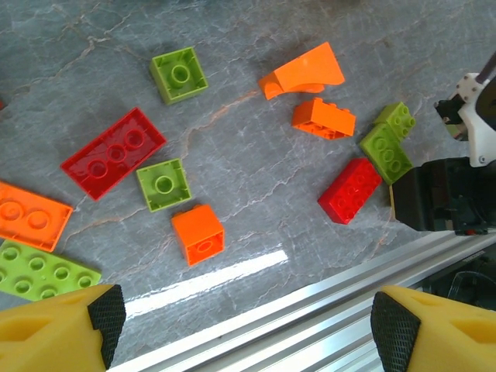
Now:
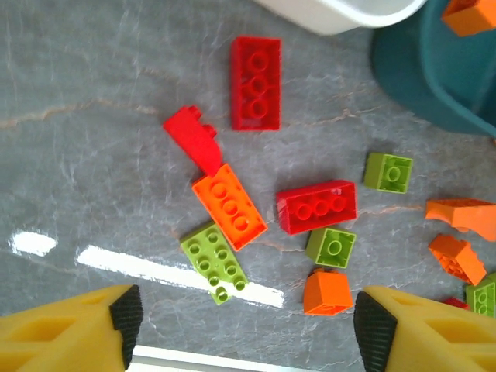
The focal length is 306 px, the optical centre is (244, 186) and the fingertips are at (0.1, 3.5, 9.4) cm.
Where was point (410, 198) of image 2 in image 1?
[236, 88]
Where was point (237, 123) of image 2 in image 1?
out of view
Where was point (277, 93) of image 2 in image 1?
out of view
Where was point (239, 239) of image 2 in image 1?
[48, 237]
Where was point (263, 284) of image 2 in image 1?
[126, 264]
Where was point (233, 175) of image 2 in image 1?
out of view
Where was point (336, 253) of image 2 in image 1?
[171, 188]
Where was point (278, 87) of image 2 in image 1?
out of view
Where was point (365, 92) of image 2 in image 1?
[100, 7]
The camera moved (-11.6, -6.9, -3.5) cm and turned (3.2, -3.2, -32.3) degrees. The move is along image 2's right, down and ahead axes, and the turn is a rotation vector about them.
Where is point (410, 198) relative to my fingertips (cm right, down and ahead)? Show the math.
Match in image 1: (236, 88)
Lens distortion: small
Without the rotation = (236, 88) rotated by (-3.2, 3.2, 32.3) degrees = (301, 121)
Disparity in x = 301 - 410 = -109 px
Pixels from centre = 301 - 244 = 57 px
Depth = (focal length * move right - pixels from centre * move ahead) / disparity = (306 * (-11.6) - 57 * (-3.5)) / (-109) = (-3549.6 - (-199.5)) / (-109) = -3350.1 / (-109) = 30.7 cm
Right of the camera ~ 16.8 cm
Down from the camera ~ 1.1 cm
Offset = (right, down, depth) - fingertips = (16.8, 1.1, 30.7) - (0.1, 3.5, 9.4) = (16.7, -2.4, 21.3) cm
If I closed now, would that point be between the fingertips? no
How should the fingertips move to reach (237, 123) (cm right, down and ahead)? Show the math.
Match in image 1: out of view, so can't triangulate
Estimated depth ~ 21.8 cm
Right of the camera = (x - centre x) * depth / focal length = (237 - 244) * 21.8 / 306 = -0.5 cm
Down from the camera = (y - centre y) * depth / focal length = (123 - 186) * 21.8 / 306 = -4.5 cm
Offset = (right, down, depth) - fingertips = (-0.5, -4.5, 21.8) - (0.1, 3.5, 9.4) = (-0.6, -8.0, 12.4) cm
If I closed now, would that point be between the fingertips? no
